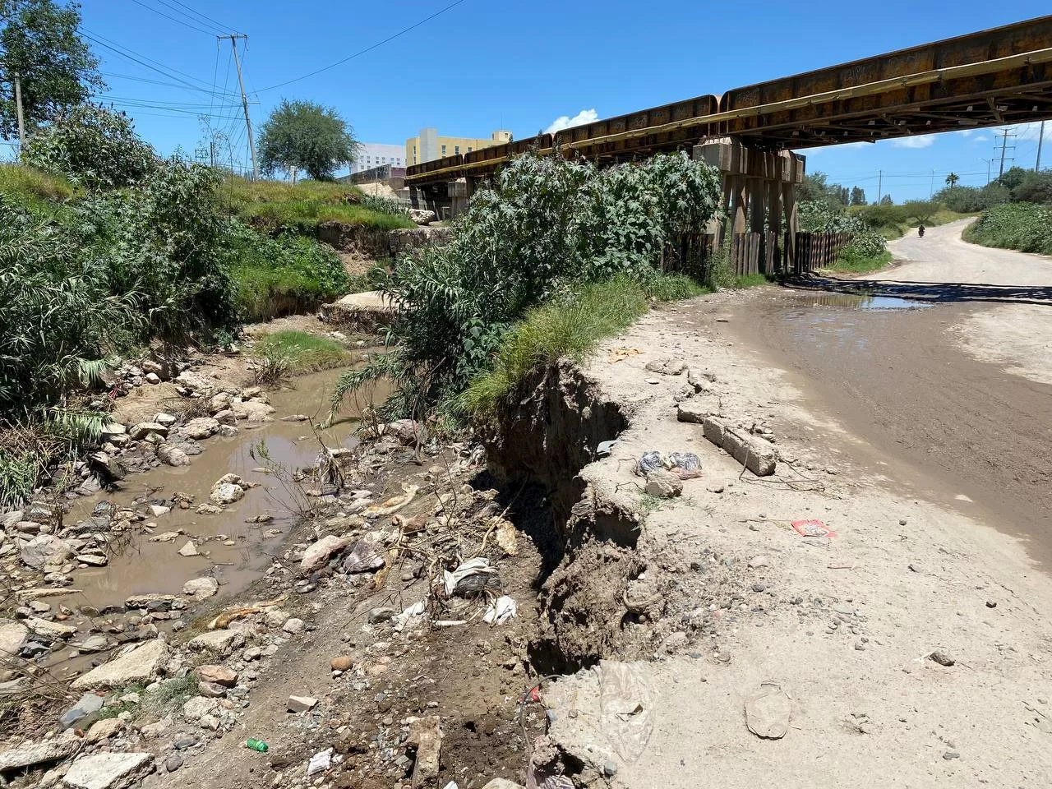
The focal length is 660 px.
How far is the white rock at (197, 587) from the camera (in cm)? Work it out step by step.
Edge pixels: (182, 593), (218, 584)
Actual size ≈ 34.8 cm
Apparent size = √((218 - 182)² + (593 - 584)²) = 37 px
Depth = focal length × actual size / apparent size = 660 × 34.8 / 37 = 620.8 cm
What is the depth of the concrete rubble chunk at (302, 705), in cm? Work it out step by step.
Edge pixels: (286, 703), (315, 705)
Actual size ≈ 18.4 cm
Apparent size = √((315 - 286)² + (705 - 703)²) = 29 px
Depth = focal length × actual size / apparent size = 660 × 18.4 / 29 = 418.8 cm
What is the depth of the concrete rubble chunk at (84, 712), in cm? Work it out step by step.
Edge pixels: (63, 727), (99, 695)
Actual size ≈ 32.7 cm
Apparent size = √((99 - 63)² + (727 - 695)²) = 48 px
Depth = focal length × actual size / apparent size = 660 × 32.7 / 48 = 449.6 cm
